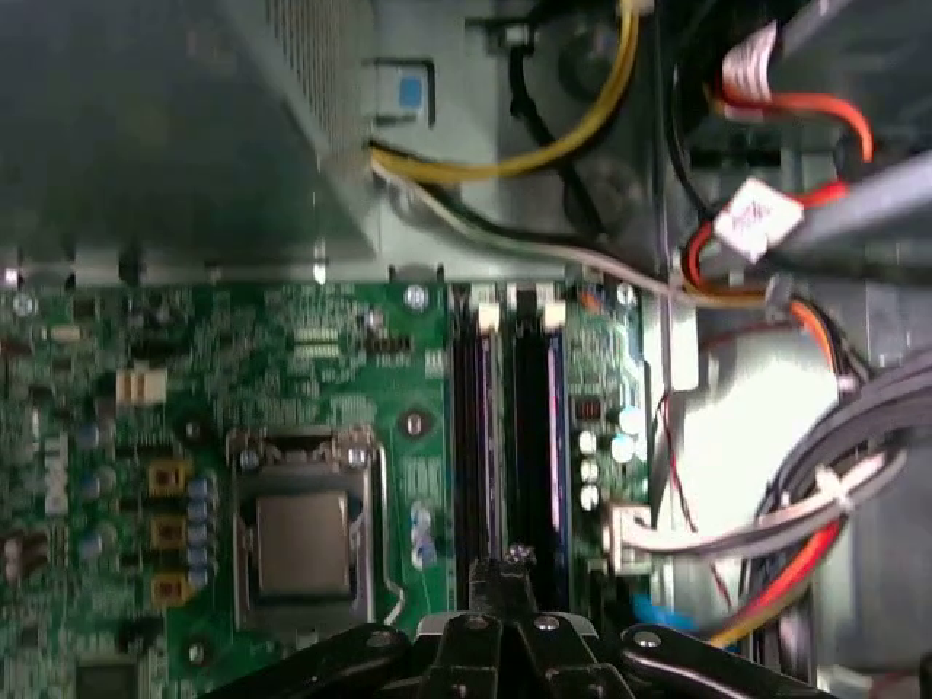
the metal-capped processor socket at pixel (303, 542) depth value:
19.0 cm
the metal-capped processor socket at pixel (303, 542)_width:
2.9 cm
